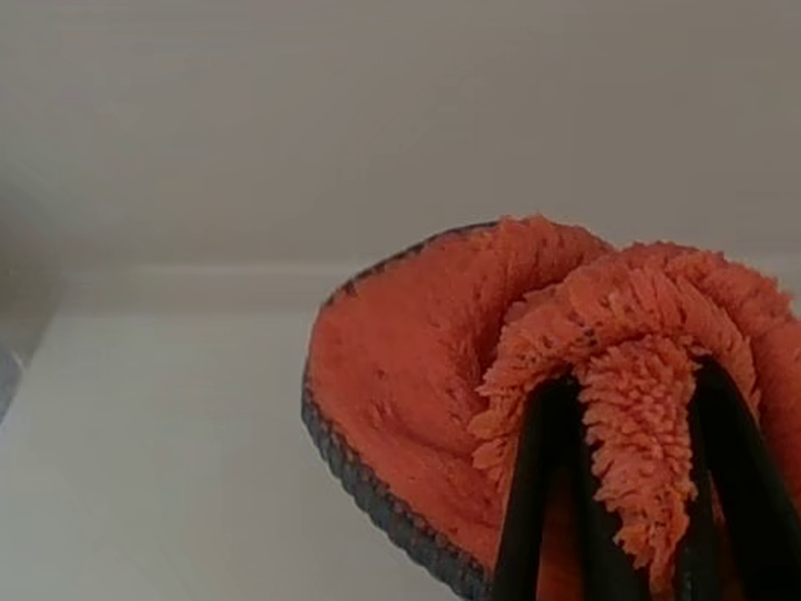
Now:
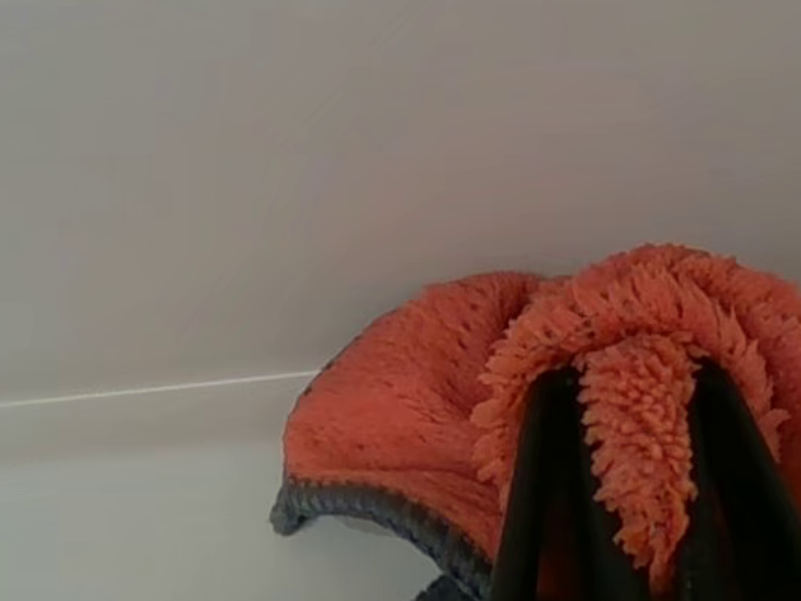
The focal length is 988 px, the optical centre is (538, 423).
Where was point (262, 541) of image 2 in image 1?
hidden
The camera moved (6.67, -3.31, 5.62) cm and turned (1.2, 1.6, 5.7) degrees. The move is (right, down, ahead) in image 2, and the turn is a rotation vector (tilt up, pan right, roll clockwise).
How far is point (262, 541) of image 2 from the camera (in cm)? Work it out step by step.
In image 1: hidden, so can't triangulate
Depth by eye ≈ 20.4 cm
